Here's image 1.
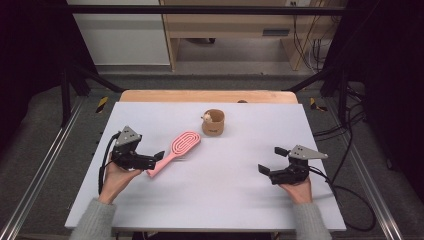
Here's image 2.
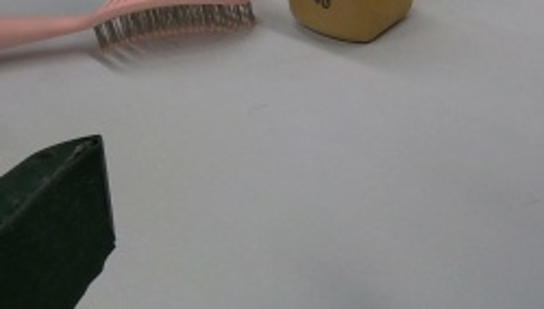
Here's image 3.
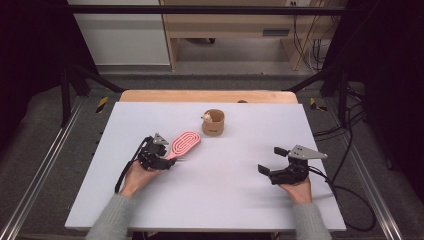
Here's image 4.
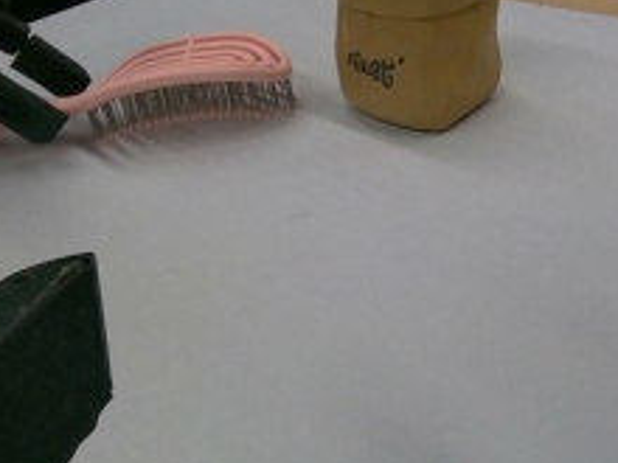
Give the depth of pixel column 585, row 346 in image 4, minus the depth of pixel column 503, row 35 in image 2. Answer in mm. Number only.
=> -90
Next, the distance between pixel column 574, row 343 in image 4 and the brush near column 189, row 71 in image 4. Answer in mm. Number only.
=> 239
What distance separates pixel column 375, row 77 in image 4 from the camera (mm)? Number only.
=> 293
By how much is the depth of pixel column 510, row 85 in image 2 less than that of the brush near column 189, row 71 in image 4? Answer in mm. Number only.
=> 91
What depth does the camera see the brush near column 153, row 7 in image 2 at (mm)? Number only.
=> 332
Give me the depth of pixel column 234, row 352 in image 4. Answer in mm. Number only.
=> 212
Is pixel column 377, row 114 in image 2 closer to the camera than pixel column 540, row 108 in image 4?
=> Yes.
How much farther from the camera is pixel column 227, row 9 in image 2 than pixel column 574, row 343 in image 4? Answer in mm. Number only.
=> 162
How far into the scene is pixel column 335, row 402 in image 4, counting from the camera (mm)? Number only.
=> 188
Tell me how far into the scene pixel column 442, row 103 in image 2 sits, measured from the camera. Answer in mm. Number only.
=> 240
